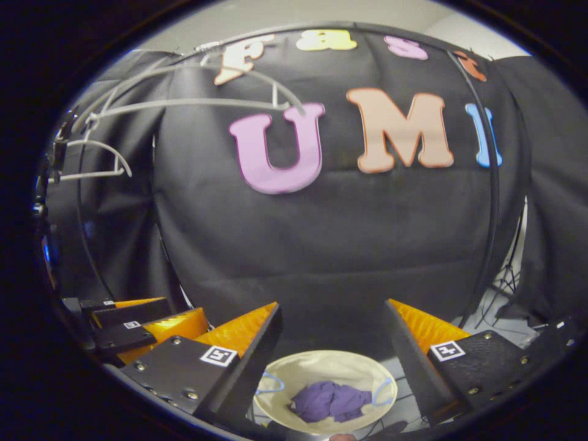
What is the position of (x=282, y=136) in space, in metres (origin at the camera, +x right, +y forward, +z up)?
(-0.045, 0.542, 0.285)

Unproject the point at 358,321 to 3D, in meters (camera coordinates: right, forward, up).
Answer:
(0.233, 0.644, -0.449)

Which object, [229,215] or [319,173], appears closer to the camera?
[319,173]

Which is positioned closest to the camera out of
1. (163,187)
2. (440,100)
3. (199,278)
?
(440,100)

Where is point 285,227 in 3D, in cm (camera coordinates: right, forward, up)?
(-2.6, 59.9, -2.4)

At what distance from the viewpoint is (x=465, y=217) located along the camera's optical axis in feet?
1.593

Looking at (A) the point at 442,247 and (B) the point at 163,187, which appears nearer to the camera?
(A) the point at 442,247

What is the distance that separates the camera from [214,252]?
2.150ft

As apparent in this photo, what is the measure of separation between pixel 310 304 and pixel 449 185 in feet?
2.202

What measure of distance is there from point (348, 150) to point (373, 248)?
349mm

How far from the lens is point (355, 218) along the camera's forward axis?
0.558 metres

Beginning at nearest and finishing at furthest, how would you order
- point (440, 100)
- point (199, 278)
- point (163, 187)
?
point (440, 100) → point (163, 187) → point (199, 278)

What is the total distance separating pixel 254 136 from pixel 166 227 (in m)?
0.463

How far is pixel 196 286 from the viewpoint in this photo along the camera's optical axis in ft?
2.188

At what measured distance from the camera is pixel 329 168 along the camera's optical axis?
1.763 ft

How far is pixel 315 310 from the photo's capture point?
65.5cm

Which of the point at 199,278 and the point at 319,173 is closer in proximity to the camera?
the point at 319,173

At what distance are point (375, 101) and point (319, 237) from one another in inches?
19.90

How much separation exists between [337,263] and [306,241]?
129 millimetres

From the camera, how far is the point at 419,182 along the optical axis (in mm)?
498

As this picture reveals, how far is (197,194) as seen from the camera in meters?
0.609

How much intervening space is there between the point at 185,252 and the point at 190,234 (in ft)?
0.248

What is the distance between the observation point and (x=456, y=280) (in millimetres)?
544
